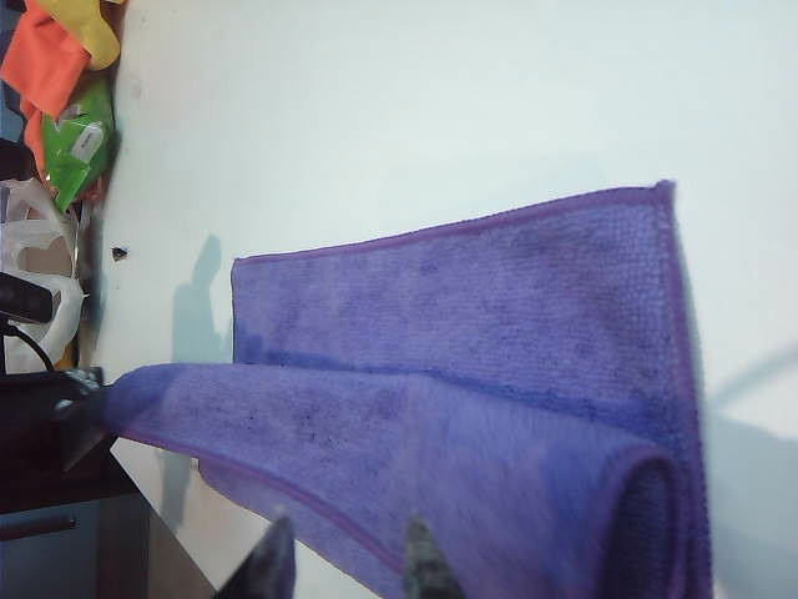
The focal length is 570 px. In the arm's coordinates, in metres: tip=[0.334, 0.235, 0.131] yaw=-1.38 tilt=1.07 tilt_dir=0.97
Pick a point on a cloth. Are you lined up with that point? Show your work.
Cloth: pixel (483, 374)
Where the gripper would land if lowered straight down: (609, 476)
Offset right in the picture ≈ -0.057 m
Offset up in the picture ≈ 0.023 m
Picture right, in the arm's axes = (cos(yaw), sin(yaw)) = (cos(-1.38), sin(-1.38)) = (0.190, -0.982)
Picture up, in the arm's axes = (-sin(yaw), cos(yaw)) = (0.982, 0.190)
Move = offset right · picture right + offset up · picture up = -0.057 · (0.190, -0.982) + 0.023 · (0.982, 0.190) = (0.012, 0.060) m
Target = tip + move = (0.334, 0.235) + (0.012, 0.060) = (0.346, 0.295) m
Distance to move = √(0.012² + 0.060²) = 0.061 m
Lined up (within 0.02 m)? 0.061 ≥ 0.02, so no
